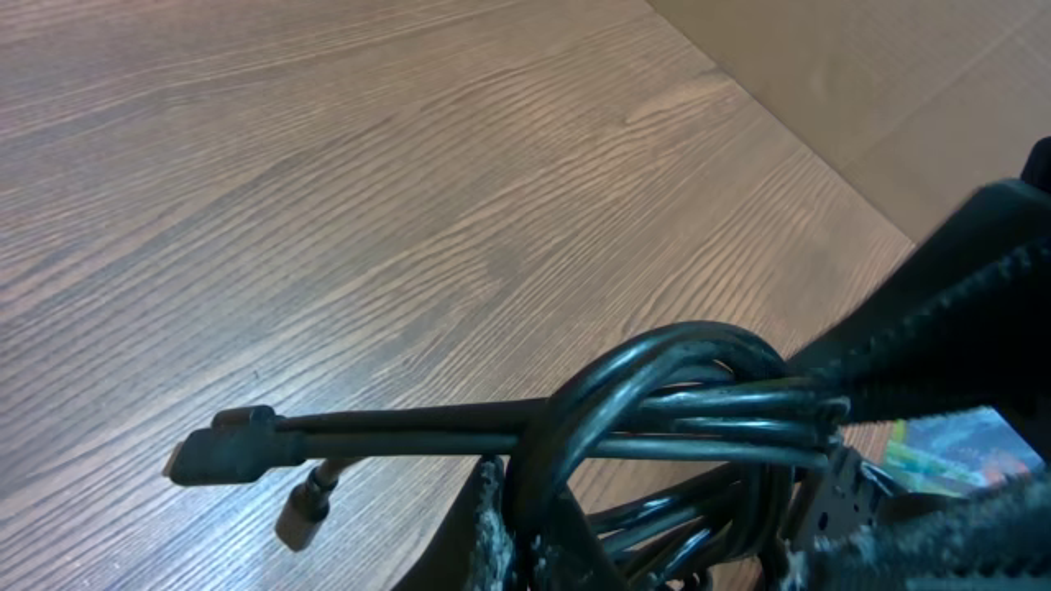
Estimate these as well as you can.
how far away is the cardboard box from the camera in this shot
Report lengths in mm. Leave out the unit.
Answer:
639
